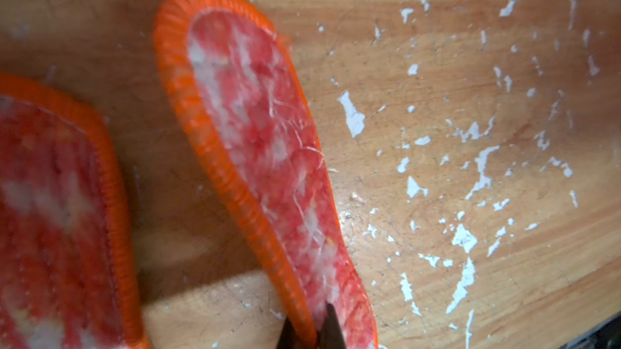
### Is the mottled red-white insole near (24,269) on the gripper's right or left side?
left

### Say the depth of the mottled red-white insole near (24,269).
83 mm

